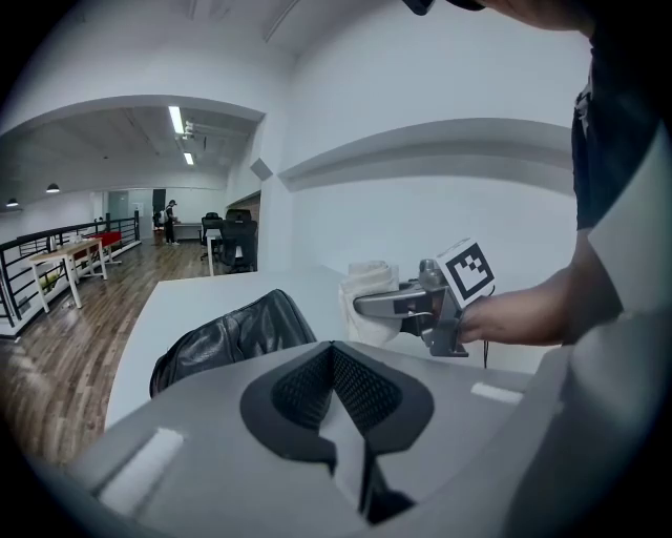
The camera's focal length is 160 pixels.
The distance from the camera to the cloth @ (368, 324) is 8.9 inches.
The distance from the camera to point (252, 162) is 55.6 inches.
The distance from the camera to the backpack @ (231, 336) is 11.3 inches.
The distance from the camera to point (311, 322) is 19.5 inches.
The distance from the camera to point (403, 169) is 25.9 inches.
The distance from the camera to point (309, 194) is 49.4 inches.
